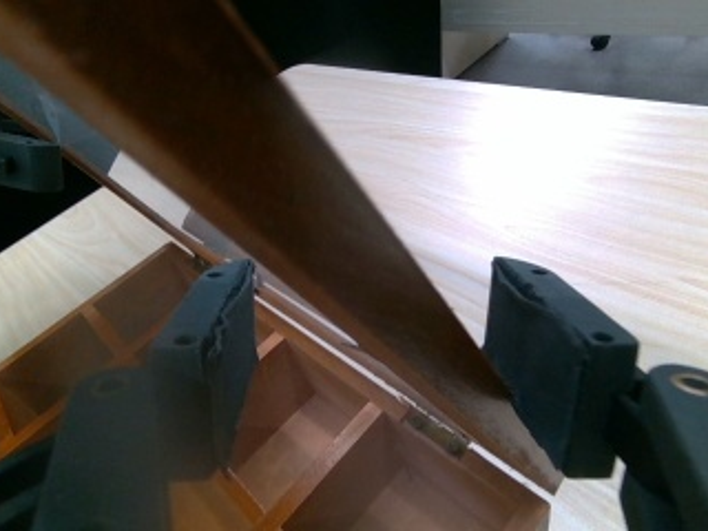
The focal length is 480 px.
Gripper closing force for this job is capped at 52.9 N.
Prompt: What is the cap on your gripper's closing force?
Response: My gripper's closing force is capped at 52.9 N.

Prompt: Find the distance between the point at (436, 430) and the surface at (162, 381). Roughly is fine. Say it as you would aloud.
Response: thirteen centimetres

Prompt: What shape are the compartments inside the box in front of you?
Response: Rectangular

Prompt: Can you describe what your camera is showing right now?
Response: An open wooden box with divided compartments sits on a pale wood-grain table, with its raised lid between my two dark gripper fingers.

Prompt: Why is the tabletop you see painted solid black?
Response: It isn't; it's pale wood-grain.

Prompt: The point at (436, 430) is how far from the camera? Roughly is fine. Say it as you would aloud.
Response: eighteen centimetres

